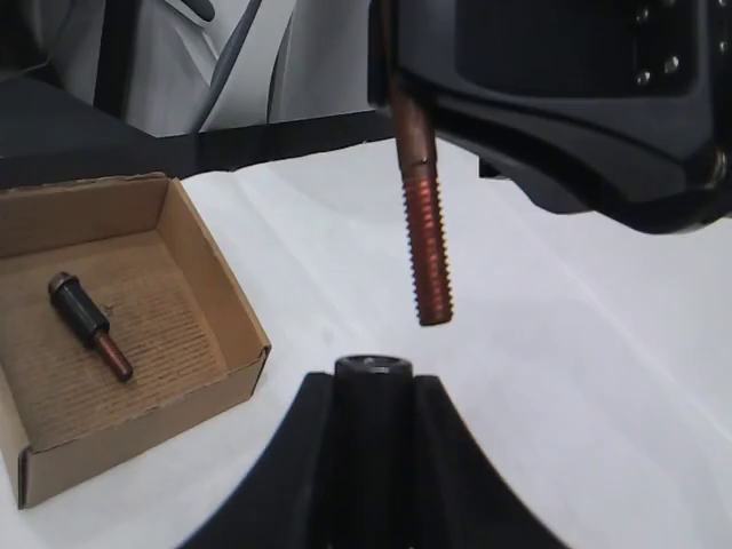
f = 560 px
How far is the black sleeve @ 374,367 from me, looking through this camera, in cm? ~10.4 centimeters.
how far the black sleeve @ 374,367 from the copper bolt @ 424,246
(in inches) ~1.3 inches.
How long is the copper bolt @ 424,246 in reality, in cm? ~5.2 centimeters.
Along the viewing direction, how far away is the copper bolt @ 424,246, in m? ~0.124 meters.
